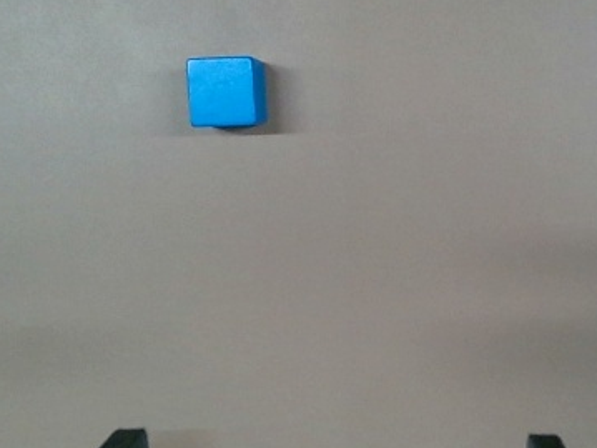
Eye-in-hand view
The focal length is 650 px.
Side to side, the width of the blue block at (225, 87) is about 5 cm.
